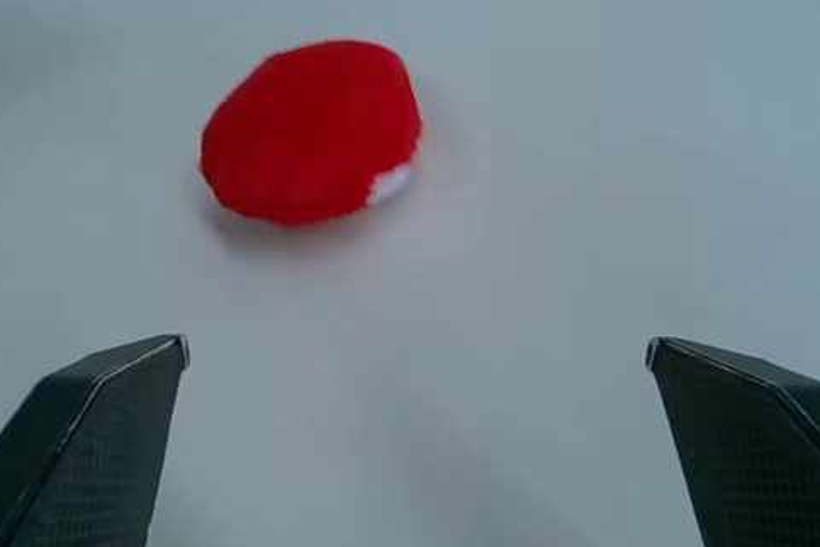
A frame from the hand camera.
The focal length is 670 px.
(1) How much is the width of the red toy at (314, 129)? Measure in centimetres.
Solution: 6.7
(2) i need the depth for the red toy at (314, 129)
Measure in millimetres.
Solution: 186
